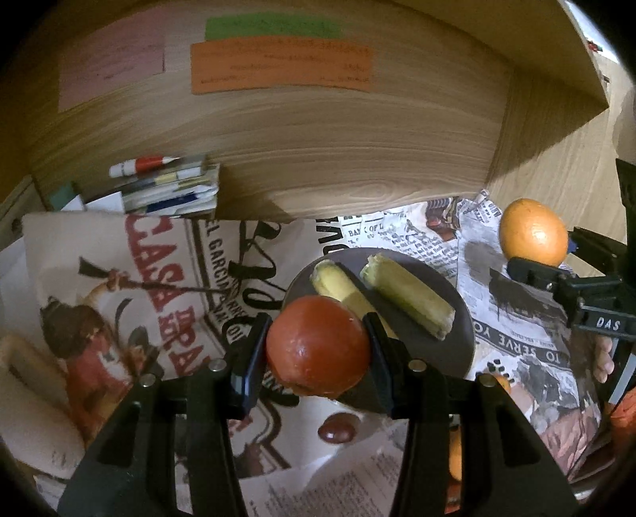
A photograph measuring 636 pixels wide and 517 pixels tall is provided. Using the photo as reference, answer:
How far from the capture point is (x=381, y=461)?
133mm

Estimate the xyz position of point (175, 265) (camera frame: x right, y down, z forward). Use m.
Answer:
(-0.114, 0.007, 0.172)

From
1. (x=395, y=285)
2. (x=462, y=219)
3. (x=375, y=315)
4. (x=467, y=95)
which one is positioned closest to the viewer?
(x=375, y=315)

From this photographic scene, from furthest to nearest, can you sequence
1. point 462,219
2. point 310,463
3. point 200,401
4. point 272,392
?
1. point 462,219
2. point 272,392
3. point 310,463
4. point 200,401

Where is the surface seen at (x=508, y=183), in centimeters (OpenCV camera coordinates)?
(37.3, -14.1, 35.6)

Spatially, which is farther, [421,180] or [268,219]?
[421,180]

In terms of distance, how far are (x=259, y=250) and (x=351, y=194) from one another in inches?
6.29

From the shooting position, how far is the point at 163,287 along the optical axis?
178 mm

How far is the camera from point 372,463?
132mm

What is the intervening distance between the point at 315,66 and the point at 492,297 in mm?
358

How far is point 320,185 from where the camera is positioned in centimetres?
31.6

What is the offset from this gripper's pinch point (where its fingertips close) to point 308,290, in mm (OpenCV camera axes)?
(-9, -1, 112)

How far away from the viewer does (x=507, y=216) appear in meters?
0.140

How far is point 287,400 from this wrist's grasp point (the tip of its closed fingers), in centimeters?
9.6

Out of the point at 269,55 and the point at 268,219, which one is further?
the point at 268,219

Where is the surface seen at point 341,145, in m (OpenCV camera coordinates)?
(0.029, -0.141, 0.288)

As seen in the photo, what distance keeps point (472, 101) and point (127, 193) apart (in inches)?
19.20

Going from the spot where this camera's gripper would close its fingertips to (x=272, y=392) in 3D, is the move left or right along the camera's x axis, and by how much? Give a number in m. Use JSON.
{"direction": "left", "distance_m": 0.037}

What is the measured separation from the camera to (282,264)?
29.5 cm

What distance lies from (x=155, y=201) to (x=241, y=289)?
127mm

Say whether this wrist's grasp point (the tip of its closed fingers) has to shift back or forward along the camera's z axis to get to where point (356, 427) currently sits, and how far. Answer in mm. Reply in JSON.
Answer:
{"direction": "forward", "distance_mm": 27}

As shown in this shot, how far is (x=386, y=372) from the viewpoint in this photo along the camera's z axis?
0.075 metres

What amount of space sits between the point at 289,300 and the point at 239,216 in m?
0.142

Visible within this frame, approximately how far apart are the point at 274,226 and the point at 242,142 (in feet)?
0.343

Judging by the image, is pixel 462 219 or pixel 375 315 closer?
pixel 375 315

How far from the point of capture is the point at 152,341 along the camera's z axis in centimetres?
17.5

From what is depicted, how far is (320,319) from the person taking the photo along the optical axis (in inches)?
3.60
